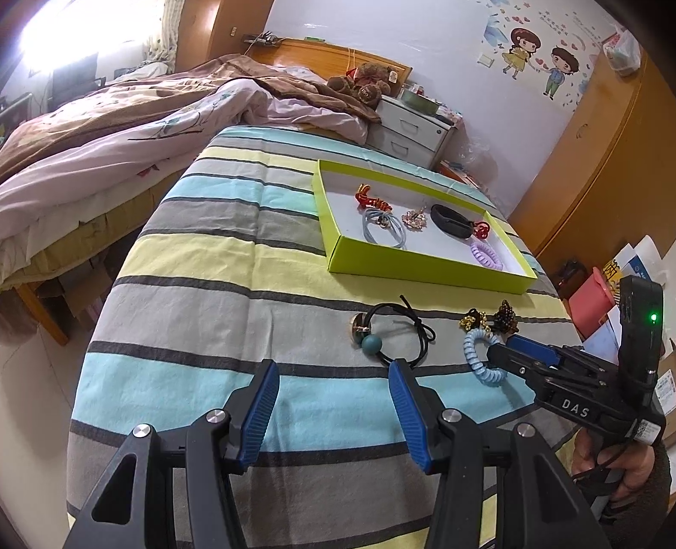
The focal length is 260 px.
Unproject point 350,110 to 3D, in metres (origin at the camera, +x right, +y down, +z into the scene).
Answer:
(0.060, -0.808, 1.109)

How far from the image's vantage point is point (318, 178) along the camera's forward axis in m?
0.252

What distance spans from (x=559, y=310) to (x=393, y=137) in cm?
122.9

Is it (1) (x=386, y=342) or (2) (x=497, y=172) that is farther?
(2) (x=497, y=172)

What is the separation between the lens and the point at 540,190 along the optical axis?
111.2 centimetres

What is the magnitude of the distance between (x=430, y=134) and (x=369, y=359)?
52.62 inches

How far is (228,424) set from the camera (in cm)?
6.8

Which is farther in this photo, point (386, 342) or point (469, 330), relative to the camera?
point (469, 330)

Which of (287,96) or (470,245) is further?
(287,96)

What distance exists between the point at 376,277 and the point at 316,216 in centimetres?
8.6

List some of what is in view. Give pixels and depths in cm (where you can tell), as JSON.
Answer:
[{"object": "light blue coil band", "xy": [483, 357]}, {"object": "lime-green tray", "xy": [425, 271], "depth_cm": 22.1}, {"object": "striped cloth", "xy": [210, 262], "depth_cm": 16.9}, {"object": "wooden wardrobe", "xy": [596, 159]}, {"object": "white nightstand", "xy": [408, 129], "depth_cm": 119.2}, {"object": "teal bead", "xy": [371, 344], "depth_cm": 16.2}]

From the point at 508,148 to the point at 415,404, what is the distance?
185.8 cm

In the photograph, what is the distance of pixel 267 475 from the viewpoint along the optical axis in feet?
0.308

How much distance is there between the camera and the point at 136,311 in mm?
126

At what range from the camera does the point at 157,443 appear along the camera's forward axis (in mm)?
55

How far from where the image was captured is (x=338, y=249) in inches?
7.49

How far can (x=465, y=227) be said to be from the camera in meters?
0.315

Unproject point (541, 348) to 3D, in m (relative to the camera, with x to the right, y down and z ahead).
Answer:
(0.186, 0.063, 0.181)
